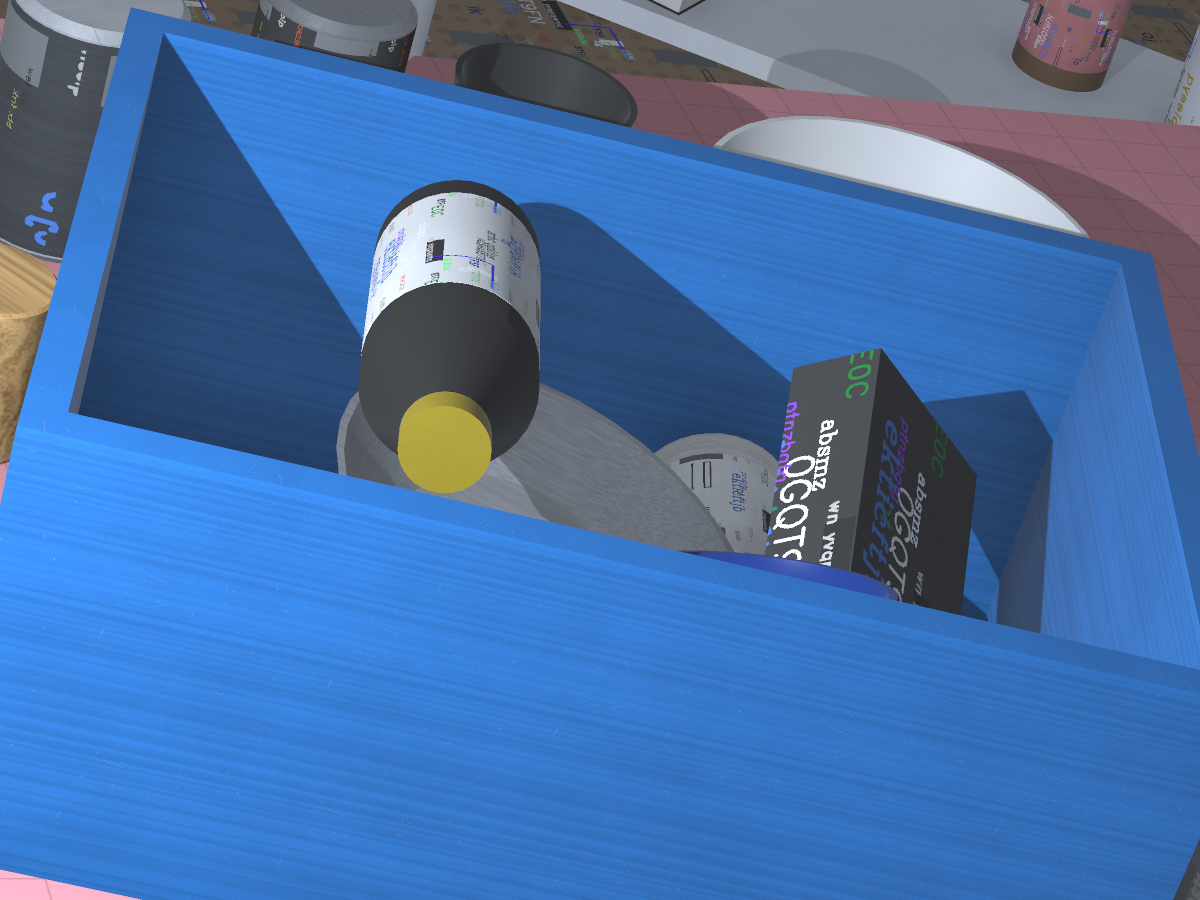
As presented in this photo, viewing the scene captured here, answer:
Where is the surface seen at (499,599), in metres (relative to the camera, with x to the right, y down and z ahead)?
(-0.031, 0.047, 1.200)

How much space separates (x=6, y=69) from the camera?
61.40 inches

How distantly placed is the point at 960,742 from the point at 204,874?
0.825ft

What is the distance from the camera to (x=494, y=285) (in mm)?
1291

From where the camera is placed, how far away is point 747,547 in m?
1.42

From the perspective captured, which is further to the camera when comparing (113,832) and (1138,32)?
(1138,32)

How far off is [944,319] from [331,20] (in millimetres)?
289

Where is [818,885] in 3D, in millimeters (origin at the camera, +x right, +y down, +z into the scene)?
(72, 143, 1257)

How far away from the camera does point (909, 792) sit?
1237mm

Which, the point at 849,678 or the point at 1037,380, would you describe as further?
the point at 1037,380

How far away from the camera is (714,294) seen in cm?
146.9

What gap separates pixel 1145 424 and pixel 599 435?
0.20 metres

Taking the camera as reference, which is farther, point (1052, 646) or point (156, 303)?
point (156, 303)

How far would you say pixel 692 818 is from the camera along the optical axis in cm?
124.4

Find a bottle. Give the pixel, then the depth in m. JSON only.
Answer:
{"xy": [452, 332], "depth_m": 1.254}

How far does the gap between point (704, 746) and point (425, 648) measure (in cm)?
9.6

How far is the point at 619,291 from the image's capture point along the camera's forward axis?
146.9cm

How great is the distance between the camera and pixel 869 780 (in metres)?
1.24
